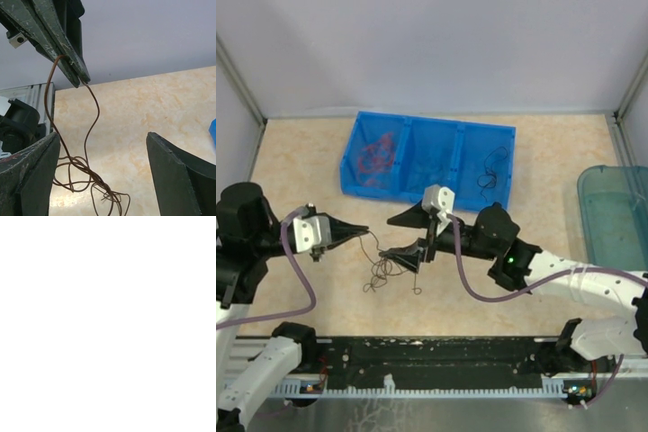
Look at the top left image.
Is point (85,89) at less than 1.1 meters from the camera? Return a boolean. True
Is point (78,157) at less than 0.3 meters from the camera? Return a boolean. False
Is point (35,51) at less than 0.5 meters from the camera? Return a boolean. False
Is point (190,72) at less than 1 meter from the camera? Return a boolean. True
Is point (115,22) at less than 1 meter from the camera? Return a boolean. True
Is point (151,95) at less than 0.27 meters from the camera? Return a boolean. False
